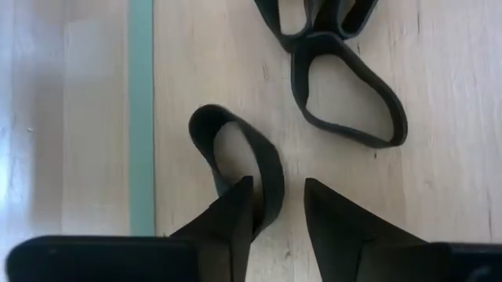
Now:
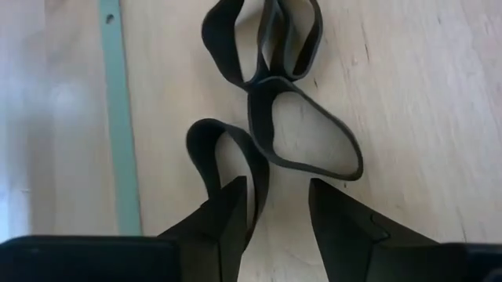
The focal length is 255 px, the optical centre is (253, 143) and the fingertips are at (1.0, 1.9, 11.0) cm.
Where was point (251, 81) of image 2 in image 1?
[300, 33]
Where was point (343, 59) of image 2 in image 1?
[391, 29]
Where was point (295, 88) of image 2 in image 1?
[345, 47]
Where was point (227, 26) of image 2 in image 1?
out of view
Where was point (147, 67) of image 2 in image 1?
[177, 26]
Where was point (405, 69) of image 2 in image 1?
[455, 45]
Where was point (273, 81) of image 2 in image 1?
[324, 36]
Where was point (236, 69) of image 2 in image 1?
[277, 24]
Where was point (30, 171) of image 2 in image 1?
[37, 118]
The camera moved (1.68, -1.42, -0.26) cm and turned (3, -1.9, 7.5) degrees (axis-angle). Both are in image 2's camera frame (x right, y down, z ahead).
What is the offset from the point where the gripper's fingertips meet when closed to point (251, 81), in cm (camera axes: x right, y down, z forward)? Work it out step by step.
Same point in image 1: (300, 33)
Lens distortion: small
Corrected for the turn = (300, 33) rotated by (-3, 1.9, -7.5) degrees = (294, 42)
Disparity in x = 294 - 251 = 43 px
Pixels from centre = 294 - 253 = 41 px
Depth = (focal length * move right - pixels from centre * move ahead) / disparity = (255 * 1.68 - 41 * (-0.26)) / 43 = (428.4 - (-10.66)) / 43 = 439.06 / 43 = 10.2 cm
Right of the camera = (x - centre x) * depth / focal length = (251 - 253) * 10.2 / 255 = -0.1 cm
Down from the camera = (y - centre y) * depth / focal length = (81 - 143) * 10.2 / 255 = -2.5 cm
From the fingertips = (right, down, depth) - fingertips = (-0.1, -2.5, 10.2) - (1.0, 1.9, 11.0) = (-1.1, -4.4, -0.8) cm
Between the fingers? no
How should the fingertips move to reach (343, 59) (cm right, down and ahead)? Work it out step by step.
Same point in image 1: (391, 29)
Lens distortion: small
Corrected for the turn = (391, 29) rotated by (-3, 1.9, -7.5) degrees = (383, 26)
Disparity in x = 383 - 343 = 40 px
Pixels from centre = 383 - 253 = 130 px
Depth = (focal length * move right - pixels from centre * move ahead) / disparity = (255 * 1.68 - 130 * (-0.26)) / 40 = (428.4 - (-33.8)) / 40 = 462.2 / 40 = 11.6 cm
Right of the camera = (x - centre x) * depth / focal length = (343 - 253) * 11.6 / 255 = 4.1 cm
Down from the camera = (y - centre y) * depth / focal length = (59 - 143) * 11.6 / 255 = -3.8 cm
From the fingertips = (right, down, depth) - fingertips = (4.1, -3.8, 11.6) - (1.0, 1.9, 11.0) = (3.1, -5.7, 0.6) cm
Between the fingers? no
